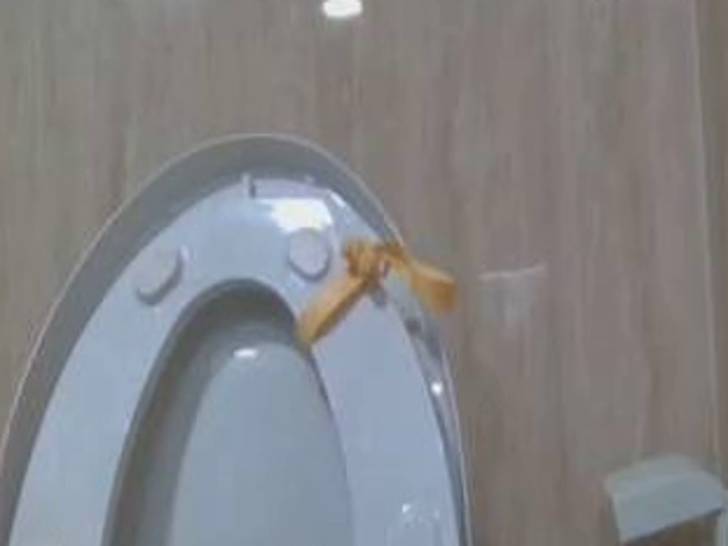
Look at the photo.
> Which is further into the scene, the spot at (202,76) or the raised lid located at (85,483)?
the spot at (202,76)
> How far does the spot at (104,94) sit from the raised lid located at (85,483)? A rough figure will do.
approximately 49 centimetres
> Say the depth of the spot at (682,472). A rough figure will do.
approximately 76 centimetres
> Need depth of the spot at (104,94) from the camera. A rough figure will do.
approximately 101 centimetres
> Please tell me the depth of the spot at (277,176) as seen from the camera. A rough figure will do.
approximately 69 centimetres
> What's the distance from my viewpoint to the spot at (464,202)? A rough figure will do.
approximately 93 centimetres
> how far away is the spot at (300,533) from the camera in this shot
A rough figure will do.
approximately 64 centimetres
